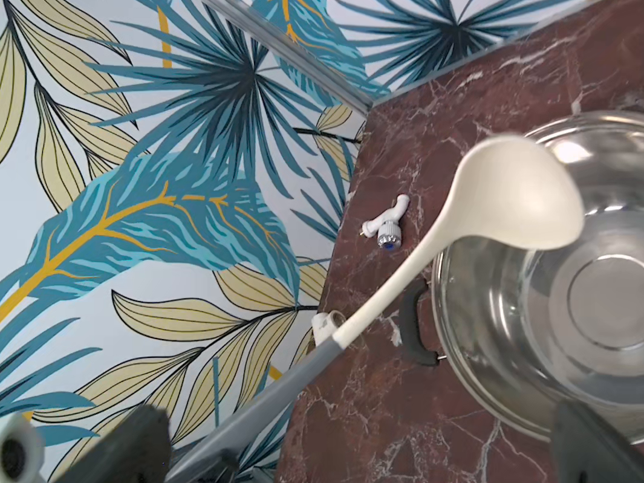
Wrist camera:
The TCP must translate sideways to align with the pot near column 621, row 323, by 25.3 cm to the right.
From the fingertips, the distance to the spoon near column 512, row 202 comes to 17.8 cm.
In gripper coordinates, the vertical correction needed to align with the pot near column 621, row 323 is 19.3 cm down.
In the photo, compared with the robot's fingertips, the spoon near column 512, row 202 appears higher.
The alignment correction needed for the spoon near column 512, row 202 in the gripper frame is 9.1 cm to the right and 2.6 cm down.
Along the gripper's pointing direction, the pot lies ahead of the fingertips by 23.5 cm.
